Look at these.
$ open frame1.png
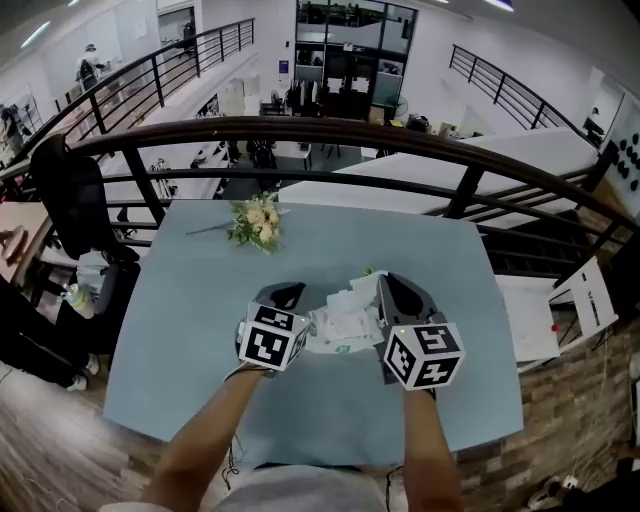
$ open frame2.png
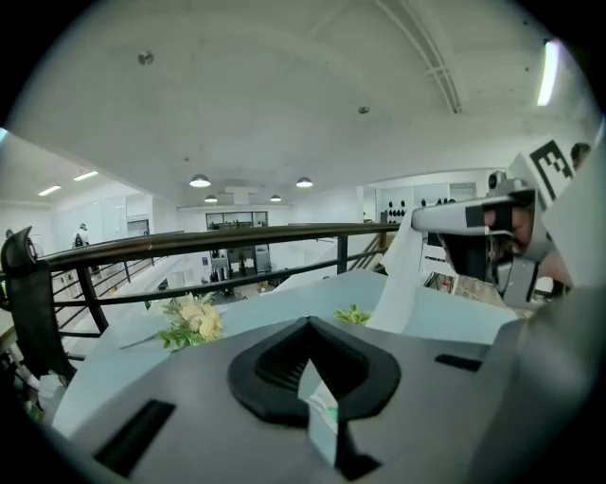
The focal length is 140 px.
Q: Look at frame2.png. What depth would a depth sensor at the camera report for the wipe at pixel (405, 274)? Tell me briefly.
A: The wipe at pixel (405, 274) lies at roughly 16 centimeters from the camera.
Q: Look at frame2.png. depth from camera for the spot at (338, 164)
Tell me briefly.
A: The spot at (338, 164) sits 406 centimeters from the camera.
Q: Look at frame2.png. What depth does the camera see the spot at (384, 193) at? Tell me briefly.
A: The camera sees the spot at (384, 193) at a depth of 485 centimeters.
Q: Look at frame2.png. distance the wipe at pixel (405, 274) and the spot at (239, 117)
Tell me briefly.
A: The 3D distance between the wipe at pixel (405, 274) and the spot at (239, 117) comes to 397 centimeters.
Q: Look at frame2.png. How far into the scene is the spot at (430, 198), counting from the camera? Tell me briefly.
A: The camera is separated from the spot at (430, 198) by 359 centimeters.
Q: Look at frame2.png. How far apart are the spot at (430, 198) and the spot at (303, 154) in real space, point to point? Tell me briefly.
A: The spot at (303, 154) lies at a distance from the spot at (430, 198) of about 437 centimeters.
